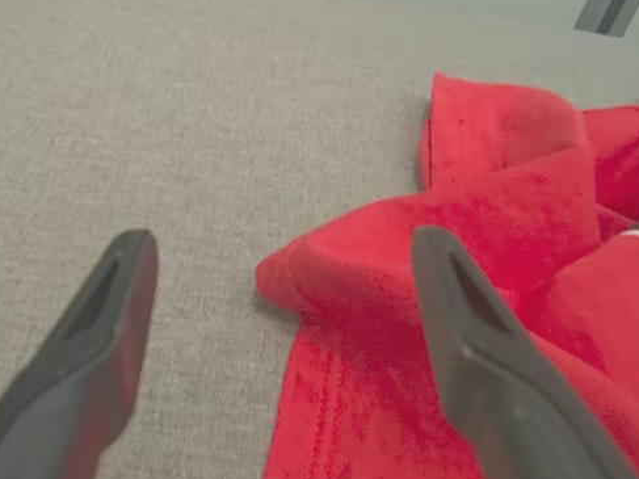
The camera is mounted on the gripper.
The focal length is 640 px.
**Question:** What's the additional depth of the point at (530,113) compared with the point at (165,459)? Round it. Answer in a sentence.
**Answer:** Depth-wise, the point at (530,113) exceeds the point at (165,459) by 3 in.

**Question:** Measure the straight-line distance from the point at (530,113) to the point at (303,61). Round it. Answer in a sentence.
**Answer:** The distance of the point at (530,113) from the point at (303,61) is about 5 in.

**Question:** which is deeper the point at (508,399) or the point at (303,61)
Answer in a sentence.
**Answer:** Of the pair the point at (508,399) and the point at (303,61), the one farther out is the point at (303,61).

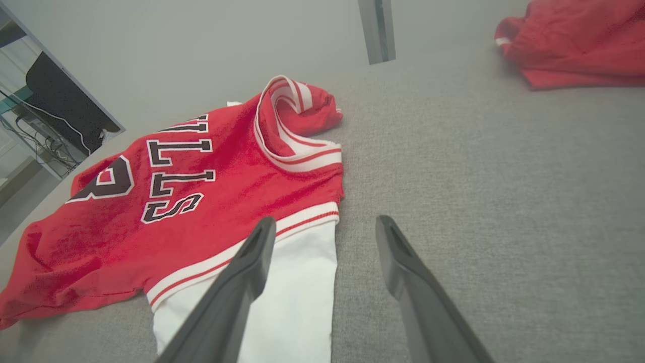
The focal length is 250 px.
**Question:** What's the additional depth of the point at (372,69) compared with the point at (591,278)? Round it. Answer in a sentence.
**Answer:** Depth-wise, the point at (372,69) exceeds the point at (591,278) by 9 in.

**Question:** Measure the straight-line distance from the point at (591,278) to the garment at (191,191). Round it. Answer in a sentence.
**Answer:** The distance of the point at (591,278) from the garment at (191,191) is about 12 in.

**Question:** which is deeper the garment at (191,191) or the point at (396,255)
Answer in a sentence.
**Answer:** Of the pair the garment at (191,191) and the point at (396,255), the one farther out is the garment at (191,191).

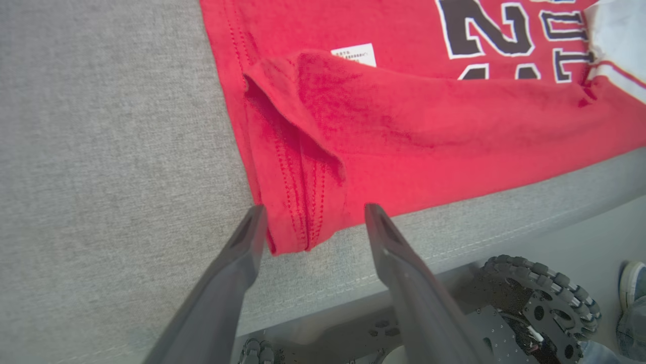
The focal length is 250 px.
**Question:** Measure the straight-line distance from the point at (224,169) to the point at (341,219). Round it. Answer in a sentence.
**Answer:** The distance of the point at (224,169) from the point at (341,219) is about 3 in.

**Question:** which is deeper the point at (508,100) or the point at (352,185)
Answer in a sentence.
**Answer:** Of the pair the point at (508,100) and the point at (352,185), the one farther out is the point at (508,100).

